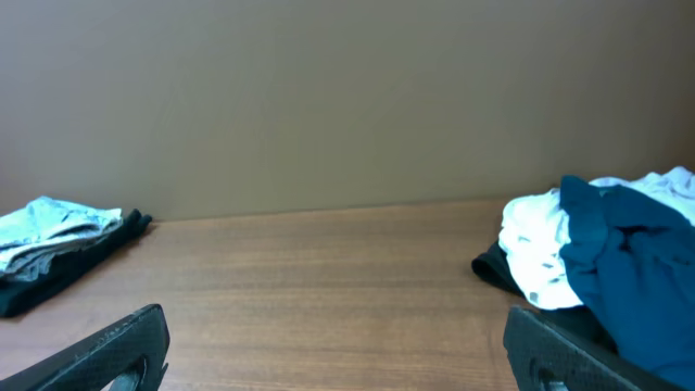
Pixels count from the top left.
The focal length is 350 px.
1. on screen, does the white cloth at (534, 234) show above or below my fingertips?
The white cloth at (534, 234) appears above the fingertips in the photo.
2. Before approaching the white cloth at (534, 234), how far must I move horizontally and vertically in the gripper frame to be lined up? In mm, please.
To line the gripper up with the white cloth at (534, 234) in its own frame, it should move 243 mm right and 161 mm down.
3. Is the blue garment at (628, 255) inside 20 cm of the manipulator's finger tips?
No
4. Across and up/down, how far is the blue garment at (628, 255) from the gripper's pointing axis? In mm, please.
Move the gripper 286 mm right and 131 mm down.
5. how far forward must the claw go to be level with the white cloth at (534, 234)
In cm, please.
I'd say 31.8 cm.
